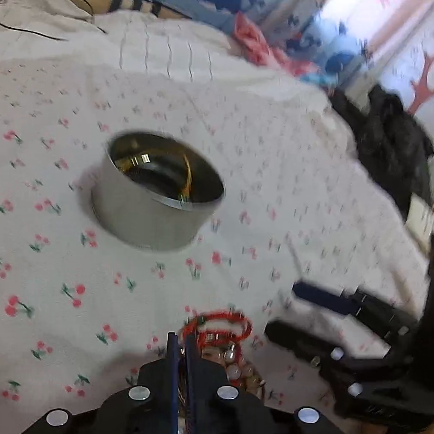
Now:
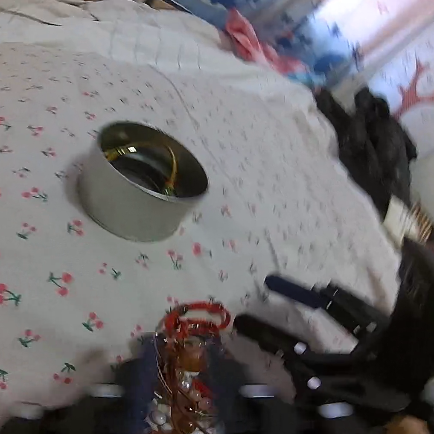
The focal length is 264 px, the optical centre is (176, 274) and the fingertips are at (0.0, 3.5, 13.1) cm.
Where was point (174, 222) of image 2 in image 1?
[191, 231]
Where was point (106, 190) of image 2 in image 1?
[120, 200]
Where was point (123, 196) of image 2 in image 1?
[137, 206]
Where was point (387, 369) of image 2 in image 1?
[424, 372]
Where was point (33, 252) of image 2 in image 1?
[46, 264]
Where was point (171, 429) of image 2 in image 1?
out of view
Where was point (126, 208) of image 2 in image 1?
[140, 217]
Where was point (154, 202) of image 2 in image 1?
[169, 211]
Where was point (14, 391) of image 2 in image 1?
[26, 402]
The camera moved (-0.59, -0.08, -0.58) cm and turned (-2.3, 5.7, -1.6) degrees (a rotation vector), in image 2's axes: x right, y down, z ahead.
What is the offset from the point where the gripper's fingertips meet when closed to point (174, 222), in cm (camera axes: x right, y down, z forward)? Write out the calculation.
In image 1: (191, 231)
Lens distortion: small
Corrected for the turn = (191, 231) rotated by (2.3, -5.7, 1.6) degrees = (166, 220)
Parallax in x = 166 - 174 = -8 px, too small to triangulate
Depth: about 20.1 cm
Right of the camera = (x - centre x) * depth / focal length = (174 - 176) * 20.1 / 264 = -0.2 cm
Down from the camera = (y - centre y) * depth / focal length = (222 - 274) * 20.1 / 264 = -4.0 cm
From the fingertips = (right, down, depth) - fingertips = (-0.2, -4.0, 20.1) - (0.0, 3.5, 13.1) = (-0.2, -7.5, 7.0) cm
If I closed now, would that point be between the fingertips? no
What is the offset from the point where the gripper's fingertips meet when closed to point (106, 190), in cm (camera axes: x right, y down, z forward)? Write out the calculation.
In image 1: (120, 200)
Lens distortion: too large to triangulate
Depth: about 17.0 cm
Right of the camera: about -4.8 cm
Down from the camera: about -5.8 cm
From the fingertips = (right, down, depth) - fingertips = (-4.8, -5.8, 17.0) - (0.0, 3.5, 13.1) = (-4.8, -9.3, 3.9) cm
If I closed now, would that point be between the fingertips? no
